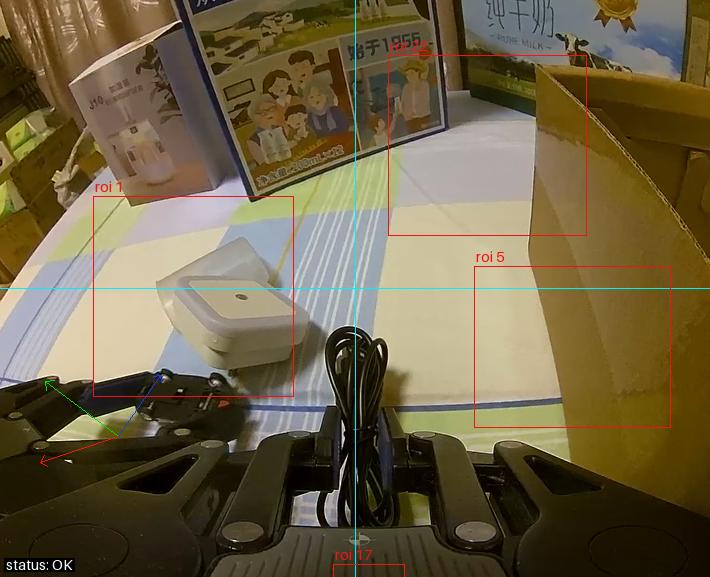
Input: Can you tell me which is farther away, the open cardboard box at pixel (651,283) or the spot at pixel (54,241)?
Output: the spot at pixel (54,241)
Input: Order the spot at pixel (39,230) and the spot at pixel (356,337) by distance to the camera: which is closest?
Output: the spot at pixel (356,337)
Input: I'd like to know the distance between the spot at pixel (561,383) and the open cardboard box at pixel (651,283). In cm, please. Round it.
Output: 11 cm
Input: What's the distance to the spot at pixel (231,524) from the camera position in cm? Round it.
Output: 5 cm
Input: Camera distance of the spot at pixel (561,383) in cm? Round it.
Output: 17 cm
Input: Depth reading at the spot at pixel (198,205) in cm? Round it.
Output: 38 cm
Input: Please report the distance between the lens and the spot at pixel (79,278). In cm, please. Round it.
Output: 34 cm
